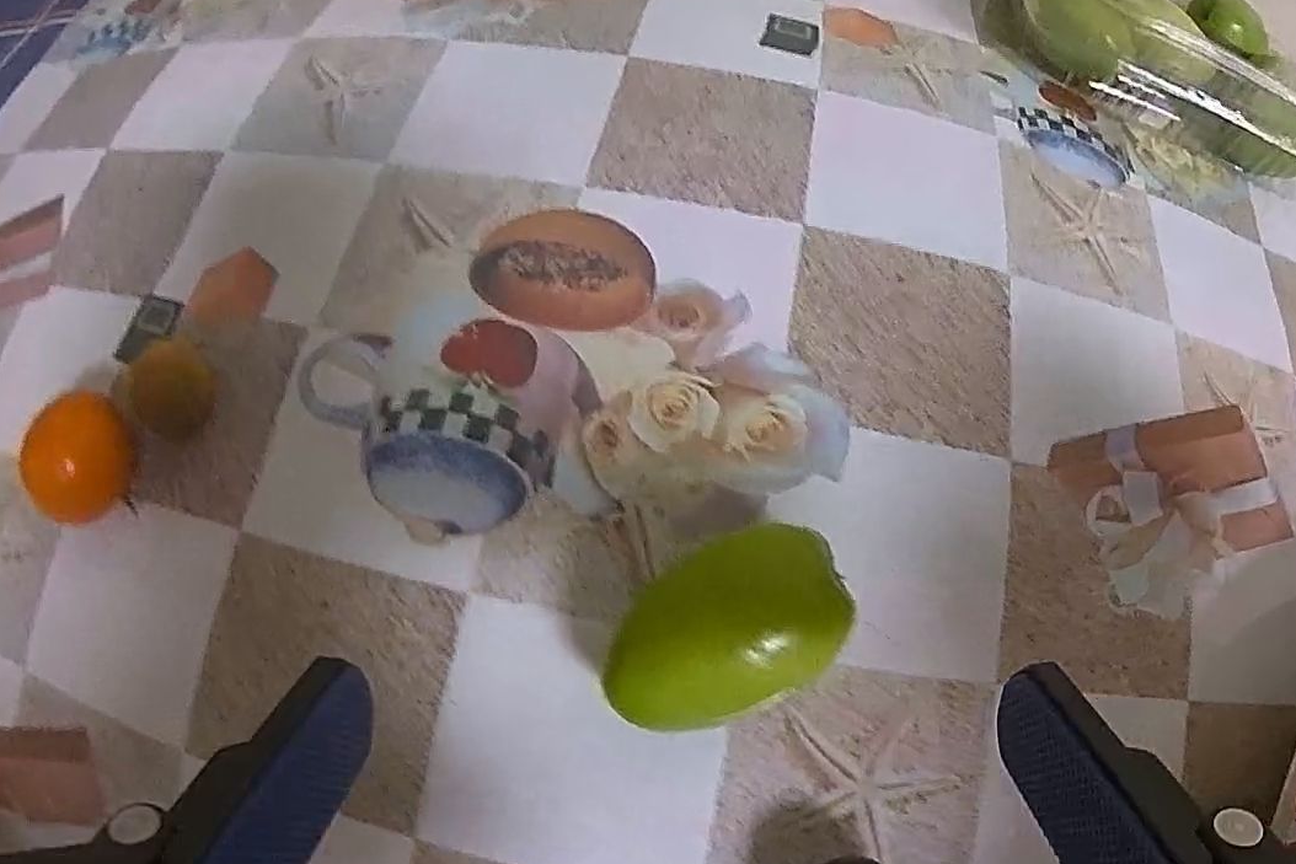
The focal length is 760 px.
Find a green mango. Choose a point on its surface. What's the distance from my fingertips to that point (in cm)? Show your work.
Where the fingertips would meet: at (677, 639), depth ≈ 13.1 cm
Green mango: at (727, 624), depth ≈ 14.5 cm
Forward = object depth - fingertip depth = 14.5 - 13.1 = 1.4 cm
Right of the fingertips ≈ 1.0 cm
Down from the fingertips ≈ 0.1 cm
Distance = √(forward² + right² + down²) = √(1.4² + 1.0² + 0.1²) = 1.7 cm
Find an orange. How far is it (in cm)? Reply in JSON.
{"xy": [75, 457], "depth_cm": 15.2}
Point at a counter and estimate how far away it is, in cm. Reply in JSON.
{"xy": [701, 141], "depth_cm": 22.9}
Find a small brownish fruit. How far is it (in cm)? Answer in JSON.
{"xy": [170, 385], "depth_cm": 17.1}
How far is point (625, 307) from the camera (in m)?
0.21
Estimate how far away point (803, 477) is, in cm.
19.1
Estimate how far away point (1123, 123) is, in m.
0.26
